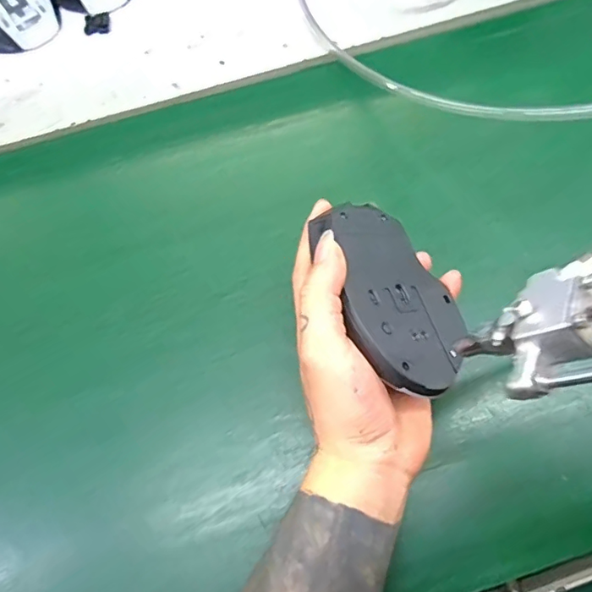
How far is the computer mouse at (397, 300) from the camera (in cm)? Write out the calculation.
Endpoints: (324, 212), (449, 387)
Actual size: about 11.9 cm
Size in pixels = sqrt((449 - 324)^2 + (387 - 212)^2) = 215 px
Focal length: about 520 px
Depth = focal length * actual size / size in pixels = 520 * 11.9 / 215 = 28.8 cm
